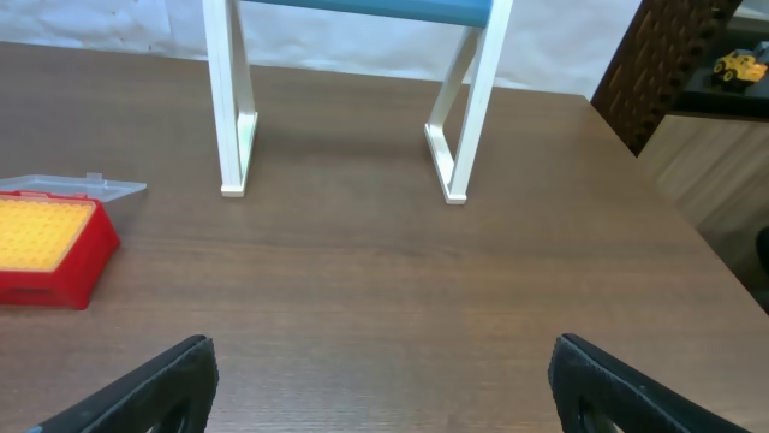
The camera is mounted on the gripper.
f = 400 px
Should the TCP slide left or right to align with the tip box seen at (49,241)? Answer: Looks like left.
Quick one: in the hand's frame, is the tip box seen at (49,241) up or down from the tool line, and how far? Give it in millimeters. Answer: It's 100 millimeters down in the gripper's frame.
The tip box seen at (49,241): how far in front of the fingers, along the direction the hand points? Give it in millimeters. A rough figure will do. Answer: The tip box seen at (49,241): 212 millimeters.
